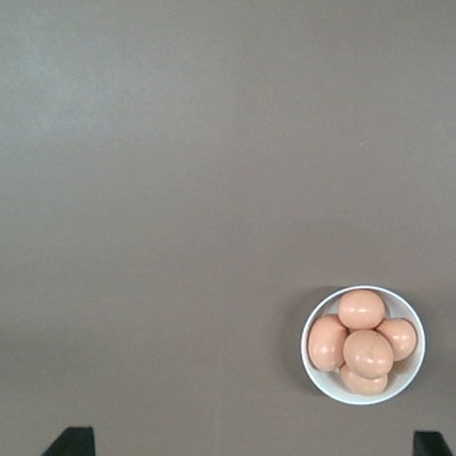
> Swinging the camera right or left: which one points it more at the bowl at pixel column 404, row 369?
right
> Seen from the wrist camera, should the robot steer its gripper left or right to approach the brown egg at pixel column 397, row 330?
right
